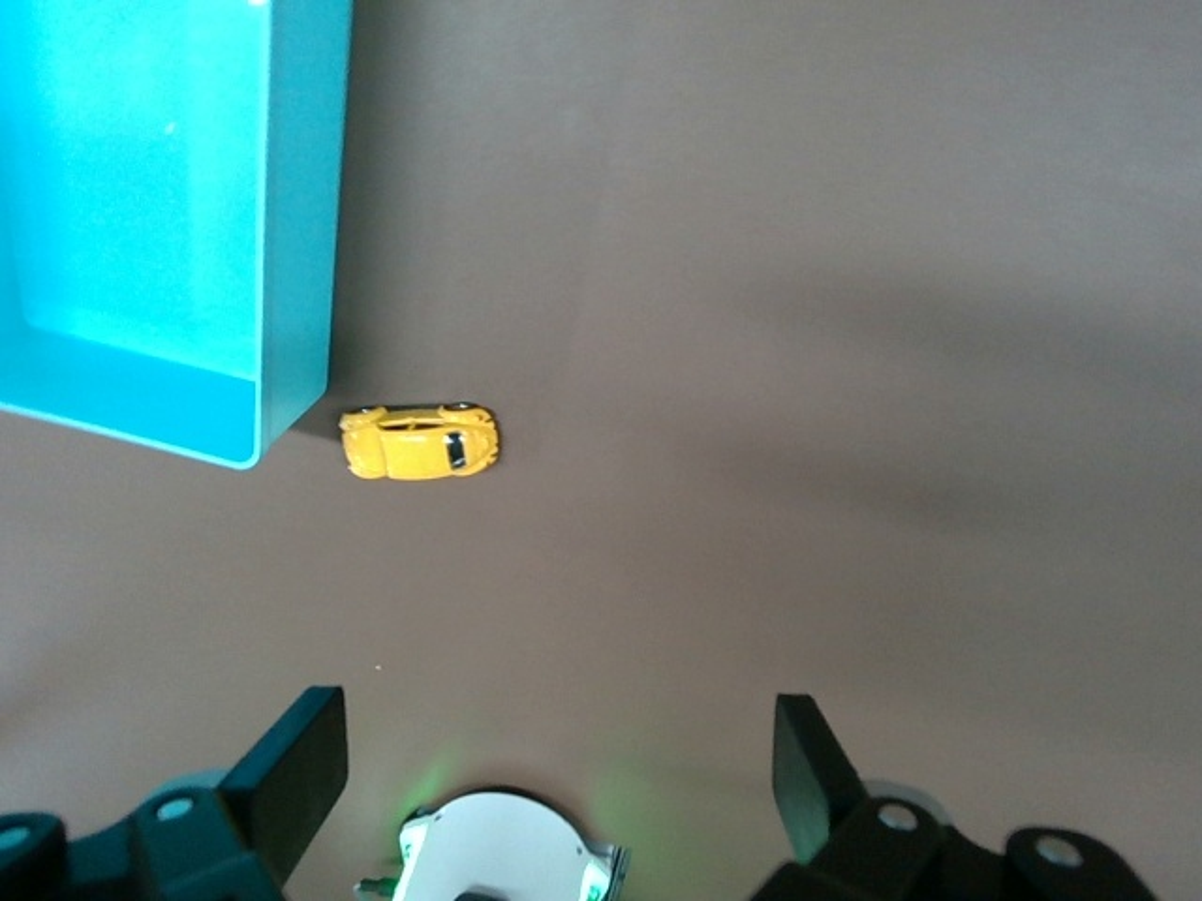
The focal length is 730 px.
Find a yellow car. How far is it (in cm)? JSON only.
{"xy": [399, 442], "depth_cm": 47.3}
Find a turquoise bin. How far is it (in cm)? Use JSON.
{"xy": [173, 126], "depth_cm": 43.9}
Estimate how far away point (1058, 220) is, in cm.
40.0
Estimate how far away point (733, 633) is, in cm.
53.1
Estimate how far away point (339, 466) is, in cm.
51.7
